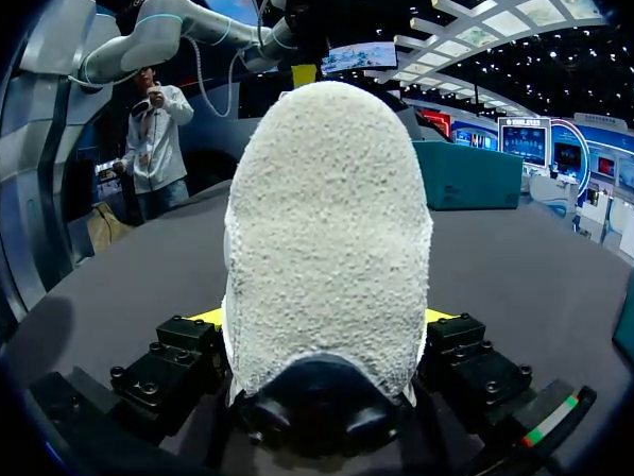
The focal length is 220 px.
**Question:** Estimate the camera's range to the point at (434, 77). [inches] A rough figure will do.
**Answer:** 192 in.

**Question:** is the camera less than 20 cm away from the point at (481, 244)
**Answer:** No.

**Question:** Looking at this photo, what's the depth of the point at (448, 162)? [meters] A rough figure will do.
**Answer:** 0.37 m.

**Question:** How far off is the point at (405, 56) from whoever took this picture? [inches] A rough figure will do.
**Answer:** 182 in.

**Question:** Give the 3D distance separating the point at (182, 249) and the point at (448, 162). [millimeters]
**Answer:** 482 mm.

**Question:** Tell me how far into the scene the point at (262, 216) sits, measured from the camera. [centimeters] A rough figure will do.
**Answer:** 6 cm.

